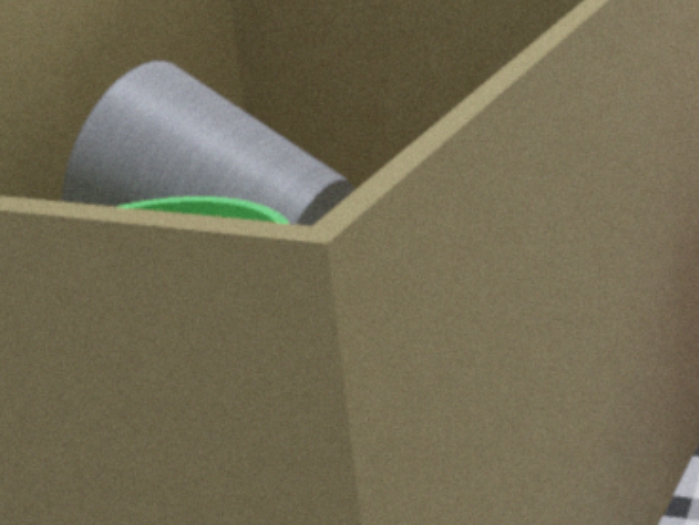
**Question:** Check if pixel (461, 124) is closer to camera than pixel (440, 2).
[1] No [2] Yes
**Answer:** 2

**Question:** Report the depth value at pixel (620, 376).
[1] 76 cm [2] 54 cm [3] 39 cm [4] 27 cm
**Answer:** 3

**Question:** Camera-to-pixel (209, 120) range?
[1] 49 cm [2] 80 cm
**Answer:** 1

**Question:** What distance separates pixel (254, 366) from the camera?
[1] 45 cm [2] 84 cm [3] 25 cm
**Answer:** 3

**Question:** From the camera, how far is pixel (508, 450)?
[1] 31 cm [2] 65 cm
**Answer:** 1

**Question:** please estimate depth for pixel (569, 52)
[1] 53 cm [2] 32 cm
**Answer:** 2

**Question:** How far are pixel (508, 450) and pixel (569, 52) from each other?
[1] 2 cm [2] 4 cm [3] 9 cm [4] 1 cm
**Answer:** 3

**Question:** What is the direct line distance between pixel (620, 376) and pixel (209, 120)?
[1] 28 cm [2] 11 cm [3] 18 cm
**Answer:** 3

